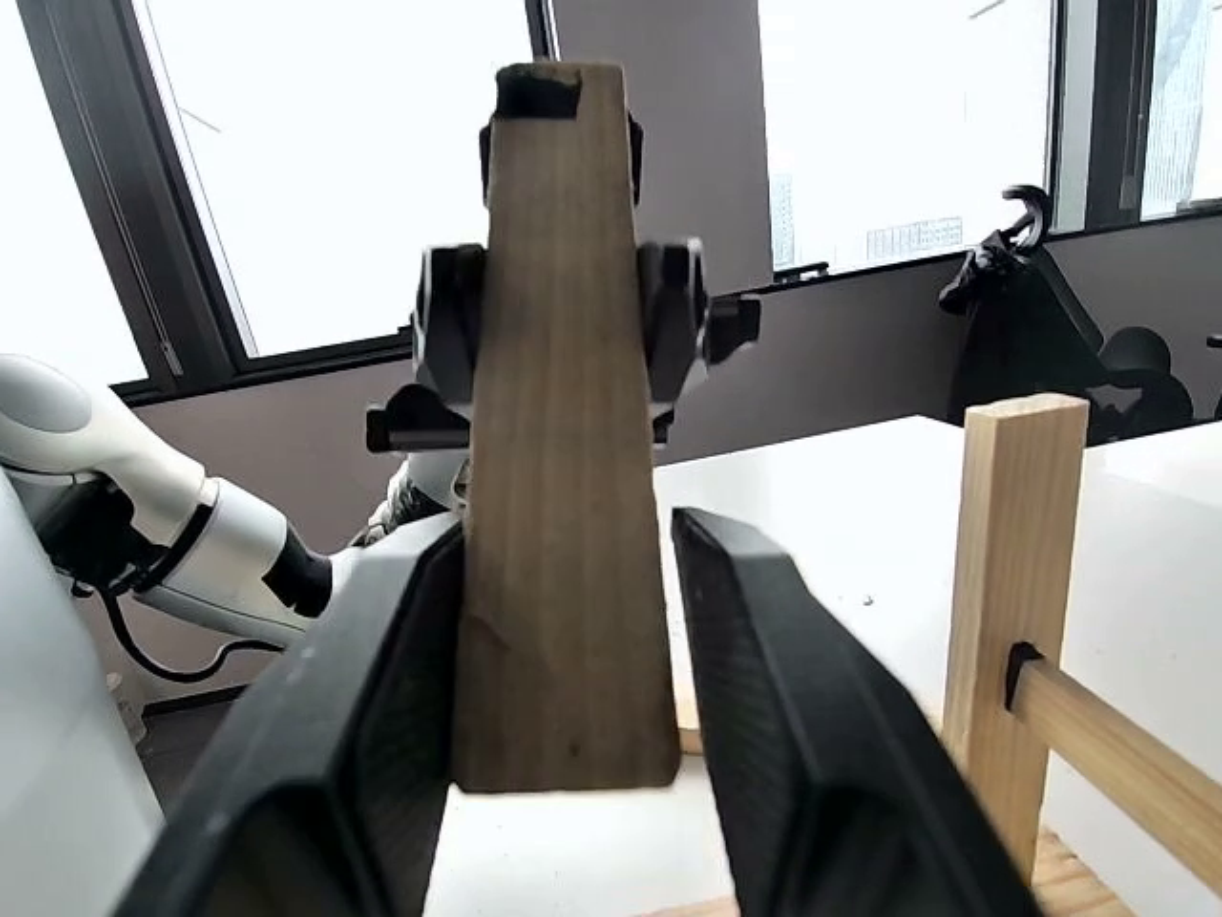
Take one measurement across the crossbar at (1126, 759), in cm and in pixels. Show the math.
Actual size ≈ 2.4 cm
Edge pixels: (1099, 791), (1150, 733)
Apparent size = √((1150 - 1099)² + (791 - 733)²) = 77 px
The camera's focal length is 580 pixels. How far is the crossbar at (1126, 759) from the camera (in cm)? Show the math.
Depth = focal length · actual size / apparent size = 580 · 2.4 / 77 = 18.1 cm
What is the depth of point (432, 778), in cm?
7.2
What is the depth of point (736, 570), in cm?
7.5
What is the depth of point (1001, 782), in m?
0.230
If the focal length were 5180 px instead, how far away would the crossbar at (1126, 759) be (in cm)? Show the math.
Depth = focal length · actual size / apparent size = 5180 · 2.4 / 77 = 161.5 cm
